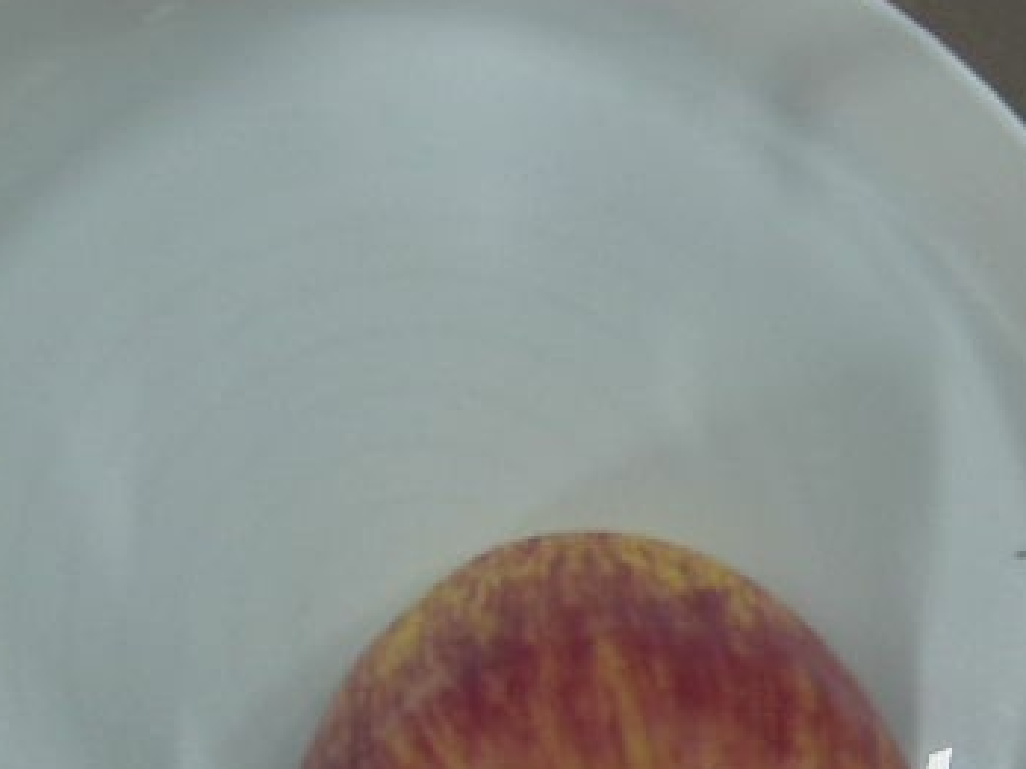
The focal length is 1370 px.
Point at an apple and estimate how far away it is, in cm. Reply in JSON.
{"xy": [597, 735], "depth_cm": 12.0}
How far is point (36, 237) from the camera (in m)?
0.166
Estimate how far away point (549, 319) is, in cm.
17.0
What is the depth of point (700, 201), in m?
0.170
